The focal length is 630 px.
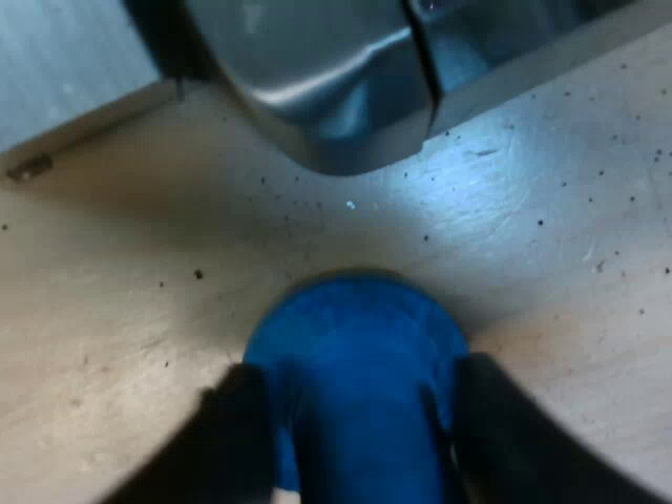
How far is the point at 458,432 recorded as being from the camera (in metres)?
0.109

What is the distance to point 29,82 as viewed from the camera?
77 mm

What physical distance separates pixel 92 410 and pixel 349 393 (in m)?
0.072

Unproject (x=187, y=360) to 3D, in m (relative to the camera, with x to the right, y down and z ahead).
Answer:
(-0.035, 0.021, 0.144)

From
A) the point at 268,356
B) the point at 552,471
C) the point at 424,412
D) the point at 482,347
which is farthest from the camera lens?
the point at 482,347

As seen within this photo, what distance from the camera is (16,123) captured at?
0.079 metres

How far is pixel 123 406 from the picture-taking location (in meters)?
0.145

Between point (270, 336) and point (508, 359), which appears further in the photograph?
point (508, 359)

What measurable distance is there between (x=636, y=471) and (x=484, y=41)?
0.130 meters

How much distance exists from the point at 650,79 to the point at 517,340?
63 mm

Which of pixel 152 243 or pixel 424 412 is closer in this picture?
pixel 424 412

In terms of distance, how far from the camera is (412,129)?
0.091 meters

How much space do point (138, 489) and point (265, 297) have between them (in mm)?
68

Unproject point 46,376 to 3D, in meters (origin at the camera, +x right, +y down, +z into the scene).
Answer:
(-0.066, 0.024, 0.142)

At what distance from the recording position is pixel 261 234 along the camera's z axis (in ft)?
0.449

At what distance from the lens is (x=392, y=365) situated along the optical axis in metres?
0.111

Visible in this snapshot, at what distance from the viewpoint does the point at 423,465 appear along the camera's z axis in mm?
90

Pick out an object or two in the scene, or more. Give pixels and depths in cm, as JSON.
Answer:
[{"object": "blue tamper", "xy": [358, 324], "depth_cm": 12.3}]
